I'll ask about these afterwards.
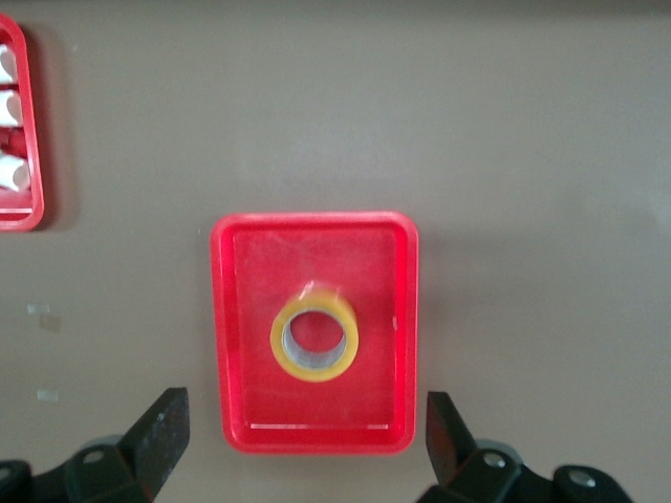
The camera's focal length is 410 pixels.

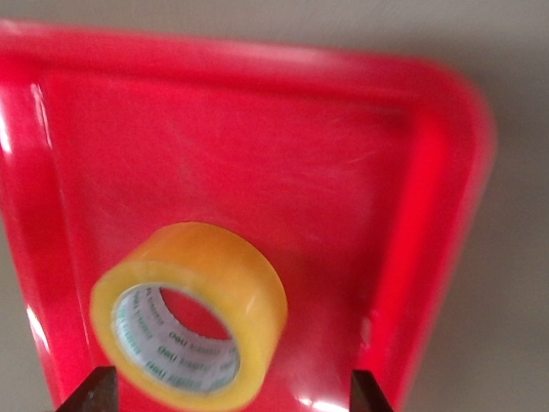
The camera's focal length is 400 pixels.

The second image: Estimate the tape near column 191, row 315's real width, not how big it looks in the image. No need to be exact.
10 cm
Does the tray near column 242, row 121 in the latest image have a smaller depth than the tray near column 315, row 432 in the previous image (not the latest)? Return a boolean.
true
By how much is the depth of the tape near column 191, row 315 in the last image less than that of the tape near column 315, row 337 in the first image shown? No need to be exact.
28 cm
